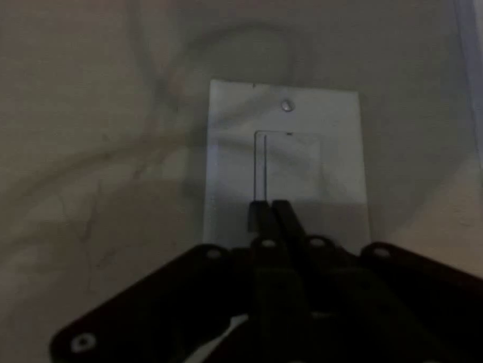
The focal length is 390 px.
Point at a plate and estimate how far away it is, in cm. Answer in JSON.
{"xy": [228, 160], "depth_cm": 19.4}
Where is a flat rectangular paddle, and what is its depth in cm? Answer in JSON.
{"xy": [295, 165], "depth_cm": 19.7}
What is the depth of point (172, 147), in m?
0.194
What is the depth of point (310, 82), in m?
0.212
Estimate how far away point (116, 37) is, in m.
0.209
